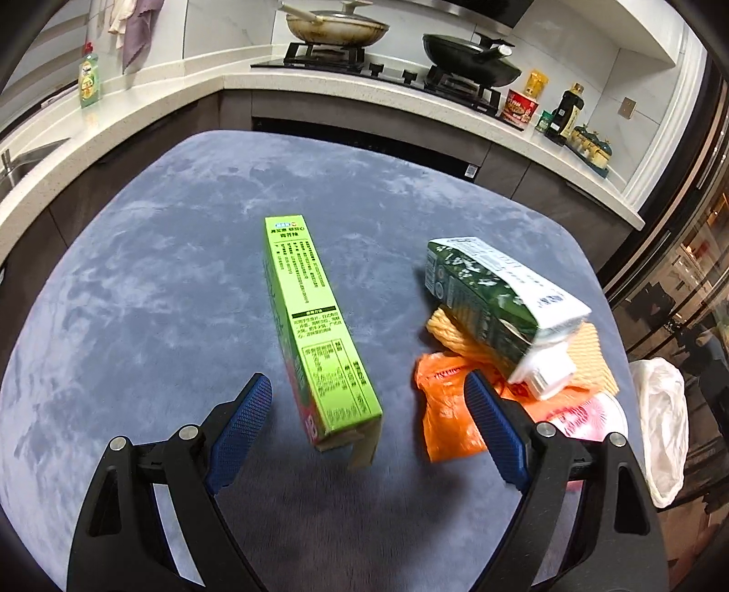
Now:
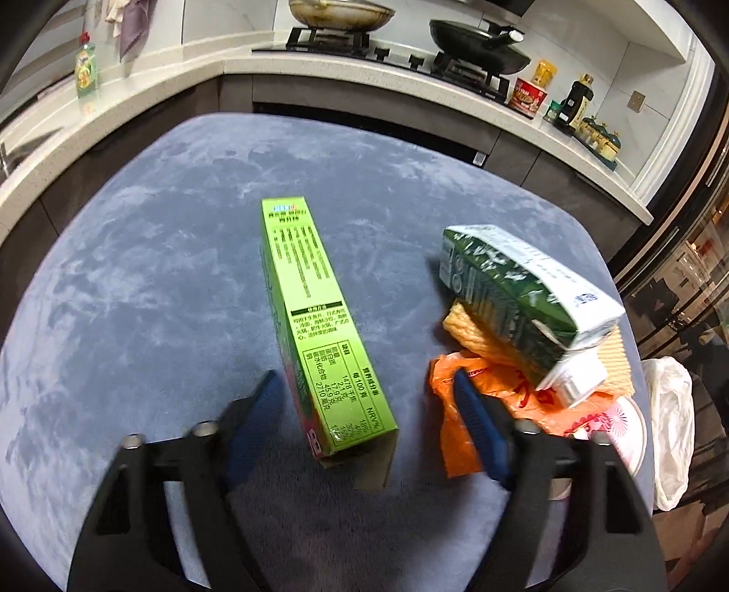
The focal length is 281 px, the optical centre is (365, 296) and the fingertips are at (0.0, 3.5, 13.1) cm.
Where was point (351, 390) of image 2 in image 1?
[343, 380]
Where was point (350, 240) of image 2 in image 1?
[344, 253]
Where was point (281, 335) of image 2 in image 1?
[283, 336]
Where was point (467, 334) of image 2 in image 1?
[447, 335]
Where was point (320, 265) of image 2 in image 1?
[317, 275]
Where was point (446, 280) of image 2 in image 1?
[431, 288]
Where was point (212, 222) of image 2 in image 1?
[218, 236]
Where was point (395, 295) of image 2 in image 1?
[385, 302]
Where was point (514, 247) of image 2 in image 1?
[489, 257]
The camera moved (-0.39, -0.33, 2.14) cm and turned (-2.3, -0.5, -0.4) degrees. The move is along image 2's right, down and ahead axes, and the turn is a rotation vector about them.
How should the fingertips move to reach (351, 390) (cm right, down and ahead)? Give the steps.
In image 1: (343, 380)
Lens distortion: small
Without the rotation = (343, 380) rotated by (2.3, 0.5, 0.4) degrees = (345, 368)
Shift in y = 368 - 390 = -22 px
Pixels from centre = 368 - 296 = 72 px
Depth = (focal length * move down - pixels from centre * move ahead) / shift = (281 * (-0.33) - 72 * 2.14) / (-22) = (-92.73 - 154.08) / (-22) = -246.81 / (-22) = 11.2 cm
Right of the camera ~ -0.6 cm
Down from the camera ~ 3.9 cm
From the fingertips = (right, down, depth) - fingertips = (-0.6, 3.9, 11.2) - (0.0, 3.5, 13.1) = (-0.6, 0.4, -1.9) cm
Would the fingertips close on that exact spot? yes
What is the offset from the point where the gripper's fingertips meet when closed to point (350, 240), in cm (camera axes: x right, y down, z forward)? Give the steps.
In image 1: (344, 253)
Lens distortion: small
Without the rotation = (344, 253) rotated by (2.3, 0.5, 0.4) degrees = (347, 241)
Shift in x = 347 - 350 = -3 px, too small to triangulate
Depth by eye ~ 21.0 cm
Right of the camera = (x - centre x) * depth / focal length = (350 - 365) * 21.0 / 281 = -1.1 cm
Down from the camera = (y - centre y) * depth / focal length = (240 - 296) * 21.0 / 281 = -4.2 cm
From the fingertips = (right, down, depth) - fingertips = (-1.1, -4.2, 21.0) - (0.0, 3.5, 13.1) = (-1.1, -7.7, 7.9) cm
Would the fingertips close on that exact spot? no
